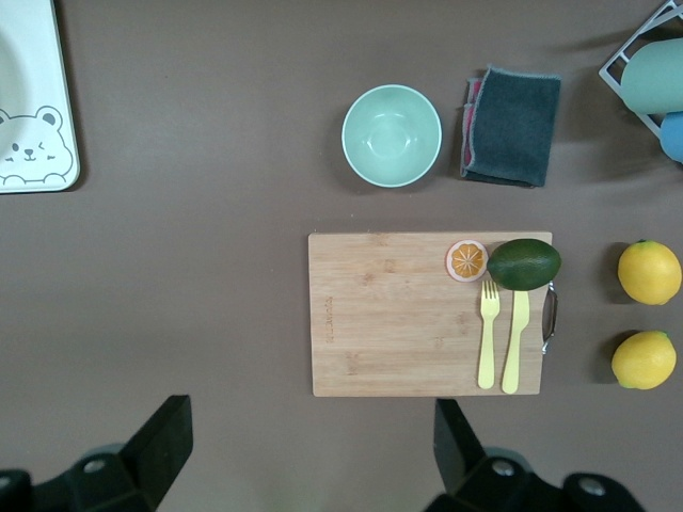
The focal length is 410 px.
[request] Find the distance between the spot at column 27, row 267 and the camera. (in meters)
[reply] 0.586 meters from the camera.
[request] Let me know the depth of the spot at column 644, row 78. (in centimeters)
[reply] About 45.7 centimeters from the camera.
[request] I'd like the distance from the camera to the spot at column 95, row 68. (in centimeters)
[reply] It's 53.8 centimeters away.
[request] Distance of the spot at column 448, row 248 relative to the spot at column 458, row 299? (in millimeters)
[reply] ~73 millimeters
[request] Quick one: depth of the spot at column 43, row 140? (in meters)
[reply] It's roughly 0.552 meters from the lens.
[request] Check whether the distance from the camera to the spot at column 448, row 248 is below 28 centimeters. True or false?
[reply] False.
